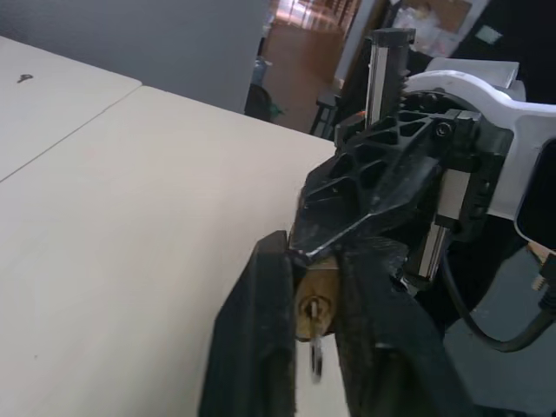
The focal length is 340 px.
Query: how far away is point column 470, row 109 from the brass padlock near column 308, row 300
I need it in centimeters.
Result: ~10.2 cm
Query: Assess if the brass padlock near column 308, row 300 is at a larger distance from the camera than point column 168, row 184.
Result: Nope
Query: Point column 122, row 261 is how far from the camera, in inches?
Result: Around 10.8 in.
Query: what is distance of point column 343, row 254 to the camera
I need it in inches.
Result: Close to 3.1 in.
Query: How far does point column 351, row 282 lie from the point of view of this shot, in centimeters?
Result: Roughly 7.1 cm from the viewpoint.
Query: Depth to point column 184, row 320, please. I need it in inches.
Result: Somewhere near 9.8 in.
